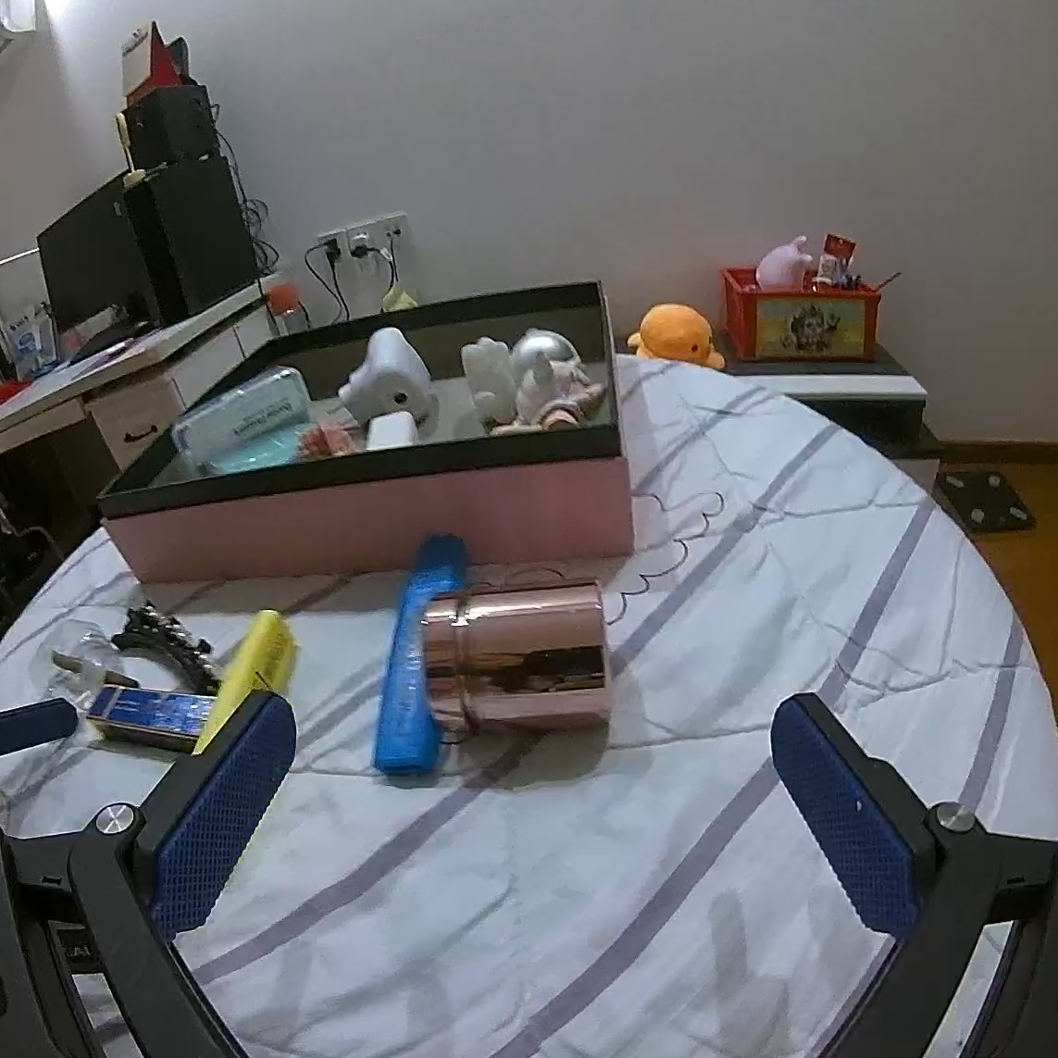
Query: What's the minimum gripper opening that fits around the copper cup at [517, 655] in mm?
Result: Somewhere near 50 mm.
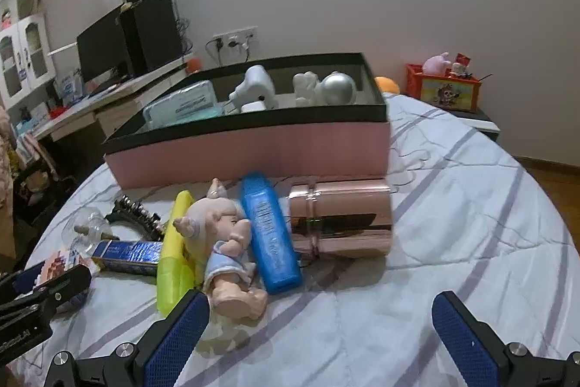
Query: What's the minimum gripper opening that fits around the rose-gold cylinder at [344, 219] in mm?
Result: Somewhere near 50 mm.
